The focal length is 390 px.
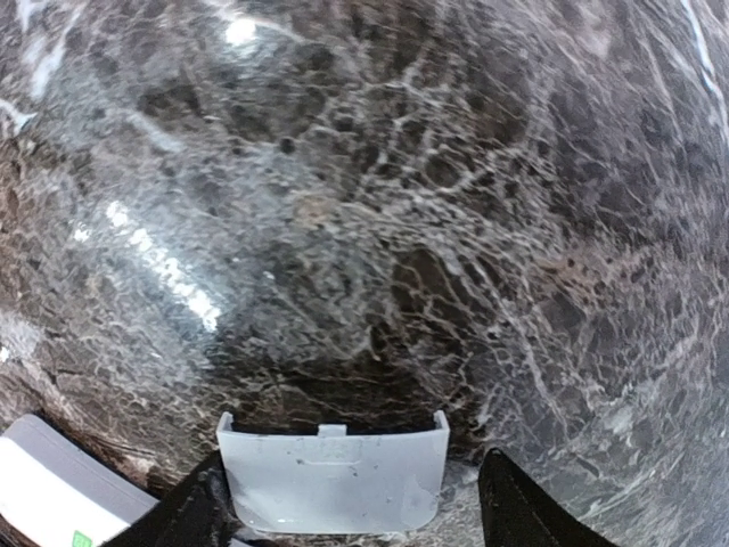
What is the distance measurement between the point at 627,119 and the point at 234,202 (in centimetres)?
9.9

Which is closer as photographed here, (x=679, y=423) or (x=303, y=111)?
(x=303, y=111)

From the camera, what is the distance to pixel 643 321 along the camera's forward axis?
0.296ft

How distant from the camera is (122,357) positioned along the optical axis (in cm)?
8.7

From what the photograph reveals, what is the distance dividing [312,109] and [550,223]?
2.34 inches

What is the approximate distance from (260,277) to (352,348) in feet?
0.086

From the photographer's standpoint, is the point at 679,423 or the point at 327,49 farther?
the point at 679,423

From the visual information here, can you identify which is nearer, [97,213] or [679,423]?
[97,213]

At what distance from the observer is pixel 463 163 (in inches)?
3.14

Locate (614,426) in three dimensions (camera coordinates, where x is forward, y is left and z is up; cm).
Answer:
(9.8, -8.2, -4.8)

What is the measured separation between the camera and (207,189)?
79 mm

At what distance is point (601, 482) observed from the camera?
0.104 metres

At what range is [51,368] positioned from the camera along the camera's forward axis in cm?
8.8

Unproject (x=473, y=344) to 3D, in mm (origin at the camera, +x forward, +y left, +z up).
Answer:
(89, -28, -17)

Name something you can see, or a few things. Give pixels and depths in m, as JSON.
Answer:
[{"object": "loose white cover plate", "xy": [332, 480], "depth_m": 0.084}]

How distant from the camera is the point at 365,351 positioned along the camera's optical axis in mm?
88

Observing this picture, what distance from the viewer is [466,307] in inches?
3.42

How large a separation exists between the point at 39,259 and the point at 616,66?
0.159m
